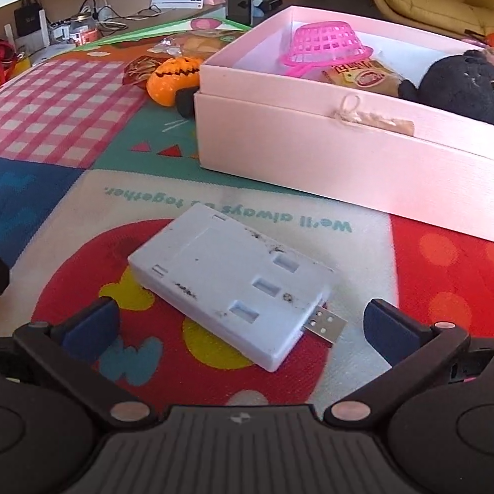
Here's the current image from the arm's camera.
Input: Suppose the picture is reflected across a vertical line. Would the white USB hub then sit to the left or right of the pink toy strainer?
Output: right
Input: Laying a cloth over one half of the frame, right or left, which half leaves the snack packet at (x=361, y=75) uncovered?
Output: left
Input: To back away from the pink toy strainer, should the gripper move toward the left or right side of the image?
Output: left
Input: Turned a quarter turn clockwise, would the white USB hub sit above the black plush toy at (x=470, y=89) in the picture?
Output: yes
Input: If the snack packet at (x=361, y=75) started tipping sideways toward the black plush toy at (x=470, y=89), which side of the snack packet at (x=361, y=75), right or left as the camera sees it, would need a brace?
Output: right
